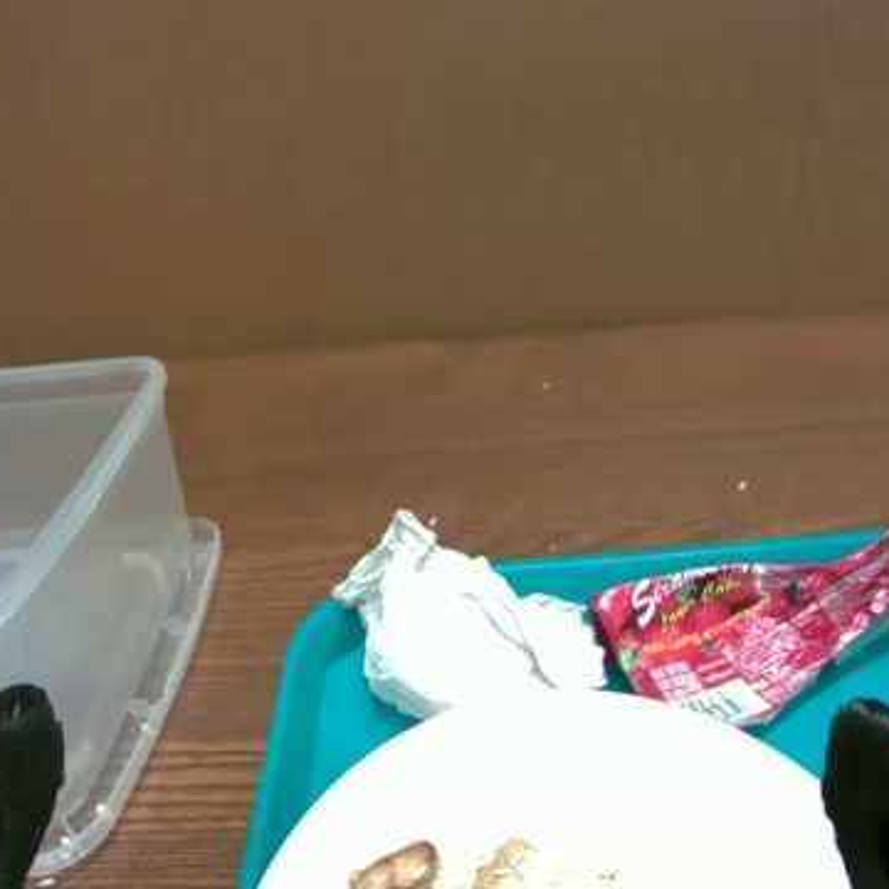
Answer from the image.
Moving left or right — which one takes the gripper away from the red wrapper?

left

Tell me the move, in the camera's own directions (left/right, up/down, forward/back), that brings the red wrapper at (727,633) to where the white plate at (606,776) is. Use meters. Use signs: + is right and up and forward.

[-0.055, -0.035, -0.047]

